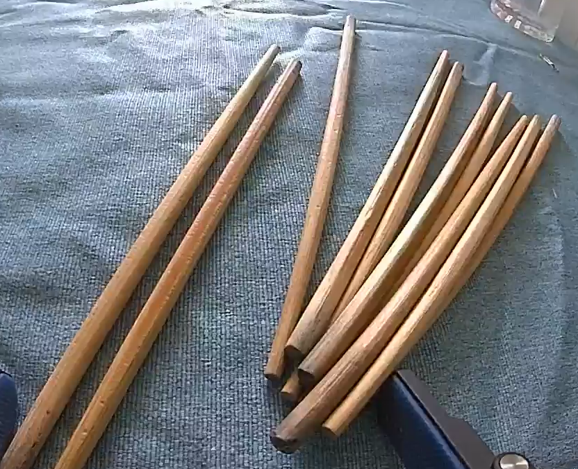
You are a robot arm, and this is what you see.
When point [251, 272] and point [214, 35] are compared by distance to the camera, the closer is point [251, 272].
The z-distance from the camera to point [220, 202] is 15 cm.
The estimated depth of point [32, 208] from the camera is 14 cm.
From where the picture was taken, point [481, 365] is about 13 cm away.
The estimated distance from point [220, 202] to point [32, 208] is 7 cm.
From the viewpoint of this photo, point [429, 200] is 16 cm away.
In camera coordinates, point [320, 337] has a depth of 12 cm.
